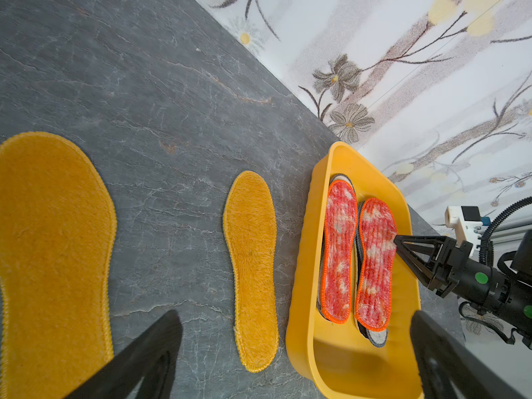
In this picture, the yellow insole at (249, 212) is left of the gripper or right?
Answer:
left
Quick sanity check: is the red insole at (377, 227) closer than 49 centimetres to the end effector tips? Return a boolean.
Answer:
true
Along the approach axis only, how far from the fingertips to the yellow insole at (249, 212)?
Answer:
about 0.206 metres
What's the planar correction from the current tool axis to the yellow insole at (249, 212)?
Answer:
left: 0.068 metres; down: 0.071 metres
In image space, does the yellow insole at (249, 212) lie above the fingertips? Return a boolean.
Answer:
true
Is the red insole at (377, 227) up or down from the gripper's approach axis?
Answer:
down
